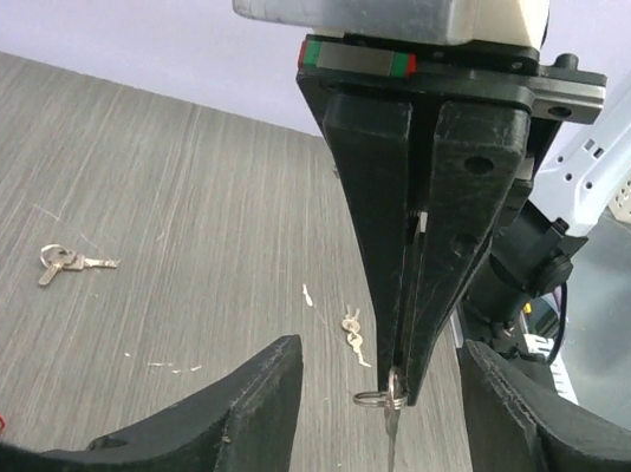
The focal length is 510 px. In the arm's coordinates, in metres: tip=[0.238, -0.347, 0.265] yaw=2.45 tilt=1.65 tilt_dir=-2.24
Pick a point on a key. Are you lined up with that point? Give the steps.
Key: at (56, 256)
Where the gripper would land if it went straight down: below the picture
Gap right in the picture ≈ -0.207 m
Gap up in the picture ≈ 0.220 m
Picture right, in the arm's axes = (cos(yaw), sin(yaw)) = (cos(2.45), sin(2.45)) = (-0.770, 0.638)
Picture up, in the arm's axes = (-sin(yaw), cos(yaw)) = (-0.638, -0.770)
Move = gap right × picture right + gap up × picture up = -0.207 × (-0.770, 0.638) + 0.220 × (-0.638, -0.770) = (0.019, -0.301) m
New position = tip + move = (0.238, -0.347) + (0.019, -0.301) = (0.257, -0.648) m
Length of the move = √(0.019² + (-0.301)²) = 0.302 m
Lined up (within 0.02 m)? 0.302 ≥ 0.02, so no
